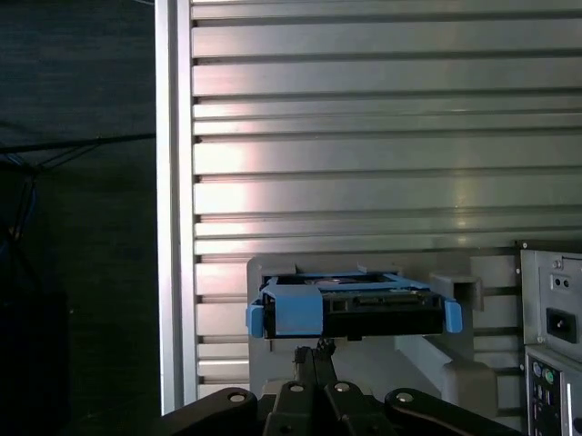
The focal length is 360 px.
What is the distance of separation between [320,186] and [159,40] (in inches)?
8.74

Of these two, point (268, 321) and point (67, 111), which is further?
point (67, 111)

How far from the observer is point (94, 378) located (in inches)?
45.76

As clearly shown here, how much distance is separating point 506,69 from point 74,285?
1.30m

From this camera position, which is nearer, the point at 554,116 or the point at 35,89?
the point at 554,116

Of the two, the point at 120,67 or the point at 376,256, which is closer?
the point at 376,256

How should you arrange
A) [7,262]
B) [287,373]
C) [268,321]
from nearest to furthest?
1. [268,321]
2. [287,373]
3. [7,262]

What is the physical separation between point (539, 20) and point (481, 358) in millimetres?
345

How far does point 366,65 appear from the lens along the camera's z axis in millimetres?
361

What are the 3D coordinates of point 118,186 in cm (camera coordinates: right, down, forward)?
(-57.4, -11.8, 119.0)

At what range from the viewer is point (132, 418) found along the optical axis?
1154mm

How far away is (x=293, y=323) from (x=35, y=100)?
4.692 feet

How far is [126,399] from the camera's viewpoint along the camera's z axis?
1.16m

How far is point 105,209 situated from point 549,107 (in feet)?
3.97

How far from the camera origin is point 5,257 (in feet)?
3.85

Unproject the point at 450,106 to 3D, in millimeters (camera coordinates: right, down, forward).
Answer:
(161, -116, 360)

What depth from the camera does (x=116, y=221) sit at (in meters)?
1.19

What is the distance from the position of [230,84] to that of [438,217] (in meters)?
0.25

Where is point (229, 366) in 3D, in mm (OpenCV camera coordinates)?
(-61, 142, 353)

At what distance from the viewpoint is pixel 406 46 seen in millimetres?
361

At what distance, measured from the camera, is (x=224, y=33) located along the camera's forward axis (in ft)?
1.19

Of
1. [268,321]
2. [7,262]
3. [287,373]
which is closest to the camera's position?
[268,321]

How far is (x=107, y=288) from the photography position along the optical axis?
1.18m
